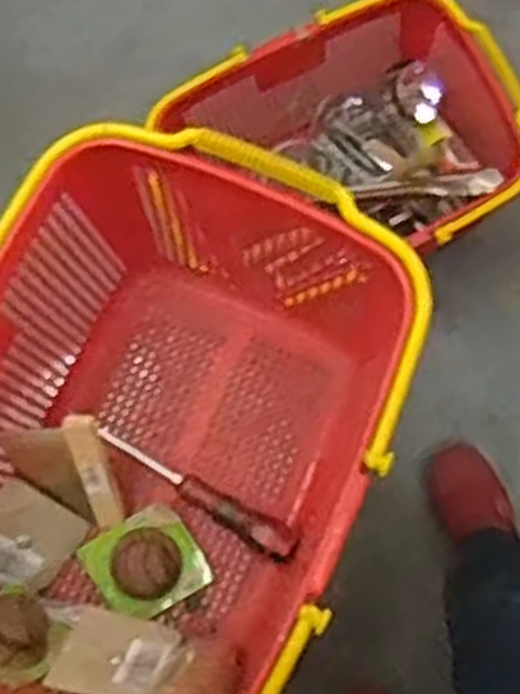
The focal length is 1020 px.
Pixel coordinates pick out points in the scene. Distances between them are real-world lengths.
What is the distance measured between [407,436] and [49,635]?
591 mm

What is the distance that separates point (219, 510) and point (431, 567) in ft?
1.570

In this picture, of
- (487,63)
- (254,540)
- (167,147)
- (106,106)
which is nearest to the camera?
(167,147)

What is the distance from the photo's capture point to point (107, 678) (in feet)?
2.477

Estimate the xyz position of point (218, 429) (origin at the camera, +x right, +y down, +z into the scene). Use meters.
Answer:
(-0.035, 0.072, 0.887)

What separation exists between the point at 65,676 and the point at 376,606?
540 millimetres

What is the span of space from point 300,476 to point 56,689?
257 millimetres

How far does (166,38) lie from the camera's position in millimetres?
1562

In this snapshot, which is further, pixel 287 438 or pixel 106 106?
pixel 106 106

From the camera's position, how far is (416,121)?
1286 millimetres

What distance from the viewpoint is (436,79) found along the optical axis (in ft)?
4.160

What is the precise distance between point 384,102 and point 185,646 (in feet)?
2.478

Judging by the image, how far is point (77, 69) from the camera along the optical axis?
1.566 meters

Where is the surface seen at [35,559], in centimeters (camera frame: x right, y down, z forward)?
(-18.3, 17.4, 84.4)

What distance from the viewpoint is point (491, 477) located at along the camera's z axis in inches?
49.88

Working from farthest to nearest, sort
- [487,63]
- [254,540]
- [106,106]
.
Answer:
1. [106,106]
2. [487,63]
3. [254,540]

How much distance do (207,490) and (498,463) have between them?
1.792 feet

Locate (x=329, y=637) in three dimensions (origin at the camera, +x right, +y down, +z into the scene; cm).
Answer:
(8.3, 34.4, 119.6)

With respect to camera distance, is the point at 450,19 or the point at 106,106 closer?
the point at 450,19

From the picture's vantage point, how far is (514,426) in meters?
1.286

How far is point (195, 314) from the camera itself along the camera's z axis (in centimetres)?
90.2

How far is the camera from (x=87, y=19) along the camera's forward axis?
155.9 cm

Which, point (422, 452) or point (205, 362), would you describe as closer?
point (205, 362)
